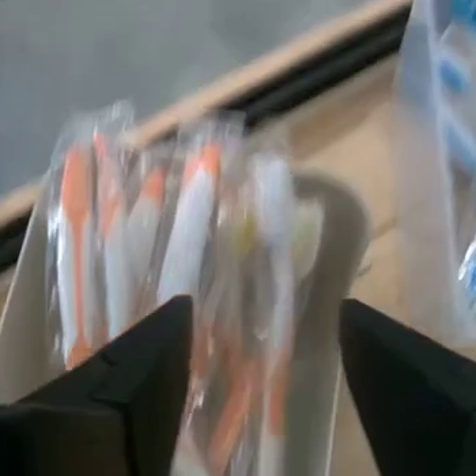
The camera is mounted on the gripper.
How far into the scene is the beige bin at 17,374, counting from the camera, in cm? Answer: 16.8 centimeters
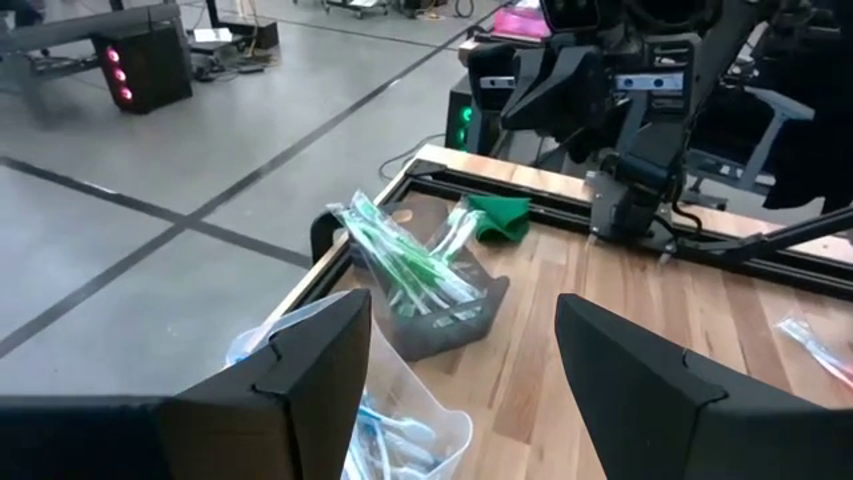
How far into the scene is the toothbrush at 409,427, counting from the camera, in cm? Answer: 37.8 centimeters
